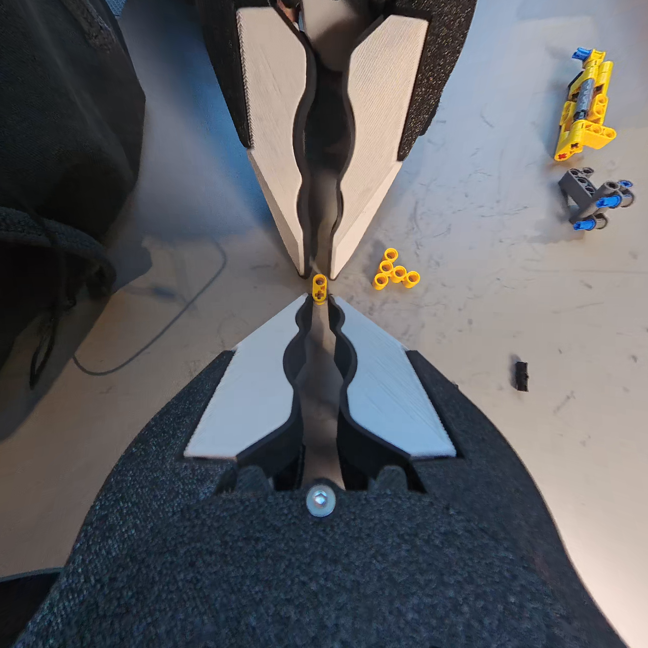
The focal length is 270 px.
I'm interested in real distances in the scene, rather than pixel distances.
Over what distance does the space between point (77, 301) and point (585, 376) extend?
0.946 ft

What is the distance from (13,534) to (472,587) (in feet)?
0.674

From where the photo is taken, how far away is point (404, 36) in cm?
9.4

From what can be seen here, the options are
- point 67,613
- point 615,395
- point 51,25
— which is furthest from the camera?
point 615,395

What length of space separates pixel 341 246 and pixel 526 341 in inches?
4.73

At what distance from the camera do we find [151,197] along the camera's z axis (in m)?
0.164

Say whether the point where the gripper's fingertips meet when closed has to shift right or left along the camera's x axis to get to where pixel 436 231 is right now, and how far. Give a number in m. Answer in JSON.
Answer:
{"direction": "right", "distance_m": 0.069}

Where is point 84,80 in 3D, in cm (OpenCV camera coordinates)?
(-11.6, -11.8, 13.2)

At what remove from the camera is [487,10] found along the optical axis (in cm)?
19.3

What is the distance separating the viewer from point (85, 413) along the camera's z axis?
14.2 cm

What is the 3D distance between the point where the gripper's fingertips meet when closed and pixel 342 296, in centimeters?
1.2

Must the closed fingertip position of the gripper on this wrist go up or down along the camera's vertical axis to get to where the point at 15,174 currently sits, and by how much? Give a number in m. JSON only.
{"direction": "up", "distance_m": 0.044}

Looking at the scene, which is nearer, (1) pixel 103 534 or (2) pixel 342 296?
(1) pixel 103 534

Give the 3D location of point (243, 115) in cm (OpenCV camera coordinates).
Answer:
(-3.2, -8.4, 11.0)

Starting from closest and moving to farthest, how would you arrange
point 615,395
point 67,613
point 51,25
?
point 67,613 → point 51,25 → point 615,395

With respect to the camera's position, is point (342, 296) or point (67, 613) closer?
point (67, 613)

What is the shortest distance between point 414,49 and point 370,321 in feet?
0.319

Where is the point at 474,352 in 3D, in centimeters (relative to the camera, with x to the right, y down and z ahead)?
(8.6, 1.6, 15.4)

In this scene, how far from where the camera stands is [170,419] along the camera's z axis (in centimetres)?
7.1

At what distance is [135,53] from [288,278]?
0.604 ft

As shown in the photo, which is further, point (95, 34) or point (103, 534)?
point (95, 34)

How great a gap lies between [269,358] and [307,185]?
0.087 m

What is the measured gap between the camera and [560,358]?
15.5 cm

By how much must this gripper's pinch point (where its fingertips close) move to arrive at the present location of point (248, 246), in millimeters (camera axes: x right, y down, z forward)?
(-45, -31, 8)

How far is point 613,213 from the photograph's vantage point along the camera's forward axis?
0.171 m

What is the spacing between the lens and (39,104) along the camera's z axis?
0.362 ft

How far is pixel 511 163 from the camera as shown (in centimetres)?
17.5
